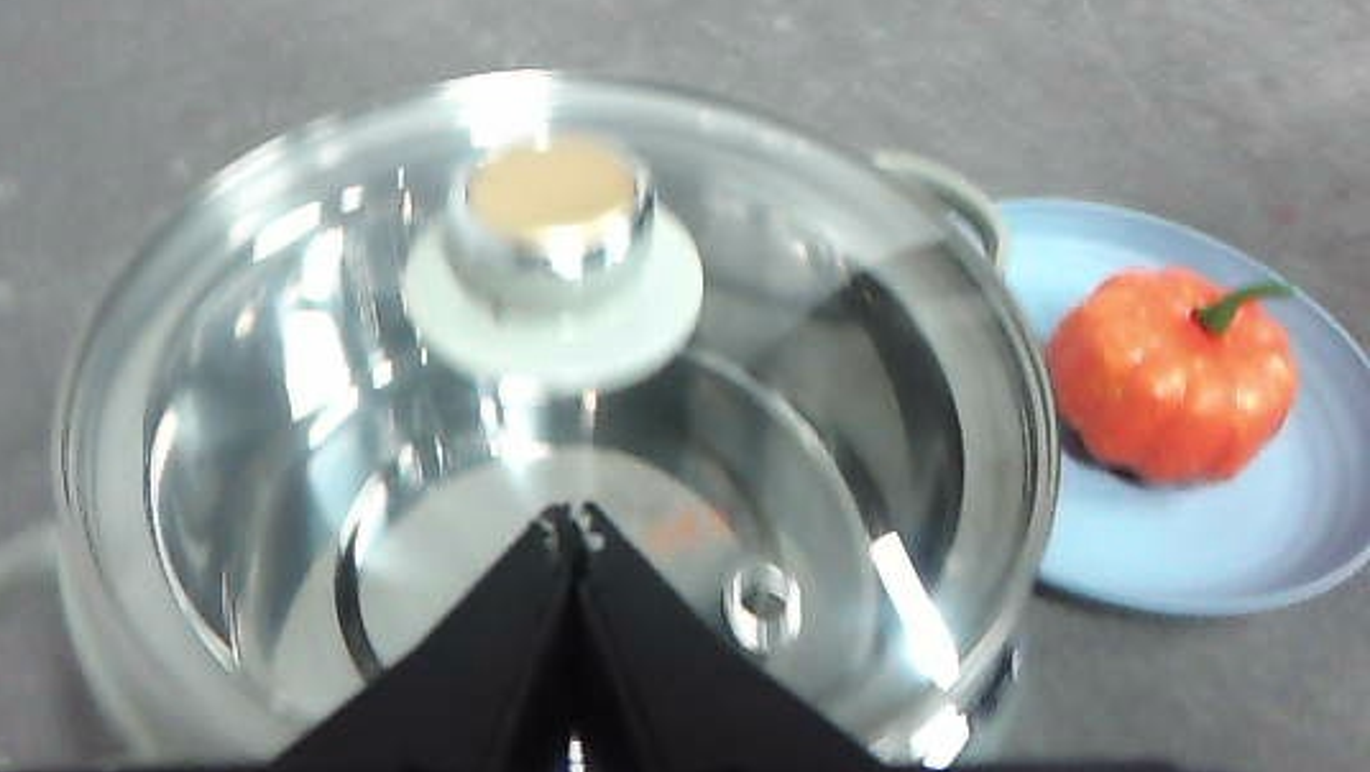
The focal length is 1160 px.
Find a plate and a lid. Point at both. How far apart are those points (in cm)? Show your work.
Plate: pixel (1271, 538), depth ≈ 40.9 cm
Lid: pixel (497, 295), depth ≈ 25.4 cm
Gap across the image ≈ 27.5 cm
Depth gap = 40.9 - 25.4 = 15.5 cm
Distance = √(gap across the image² + depth gap²) = √(27.5² + 15.5²) = 31.6 cm
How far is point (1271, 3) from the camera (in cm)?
65.9
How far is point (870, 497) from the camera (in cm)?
34.2
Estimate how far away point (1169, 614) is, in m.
0.40
